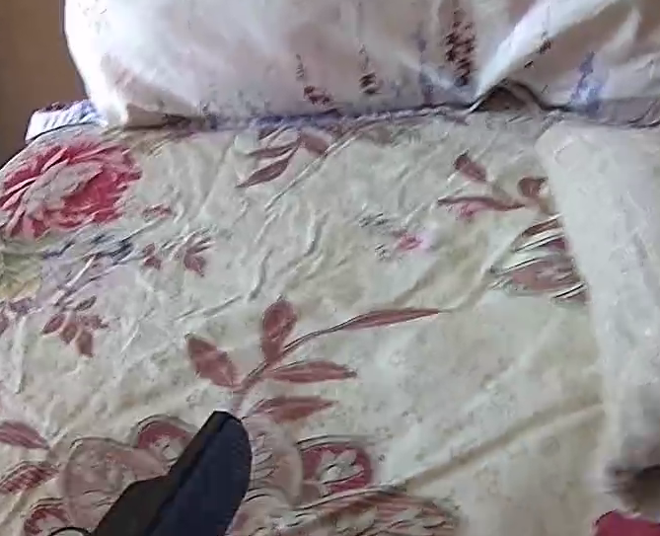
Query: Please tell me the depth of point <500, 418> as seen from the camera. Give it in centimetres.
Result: 21.1
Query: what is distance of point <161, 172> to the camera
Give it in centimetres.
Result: 39.4
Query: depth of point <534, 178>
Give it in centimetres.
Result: 32.8
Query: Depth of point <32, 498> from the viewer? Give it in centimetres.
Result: 21.0
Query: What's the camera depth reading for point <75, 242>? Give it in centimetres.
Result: 35.0
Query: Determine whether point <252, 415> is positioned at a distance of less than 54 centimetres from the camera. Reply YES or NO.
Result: YES
